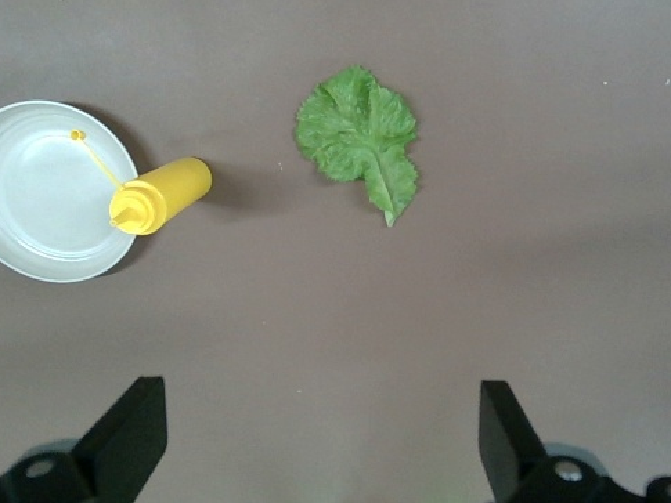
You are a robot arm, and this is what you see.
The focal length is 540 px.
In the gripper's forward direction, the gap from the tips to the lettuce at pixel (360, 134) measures 0.406 metres.
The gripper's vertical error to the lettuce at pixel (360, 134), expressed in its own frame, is 0.080 metres up.
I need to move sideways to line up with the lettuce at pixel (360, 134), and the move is 0.012 metres to the right.
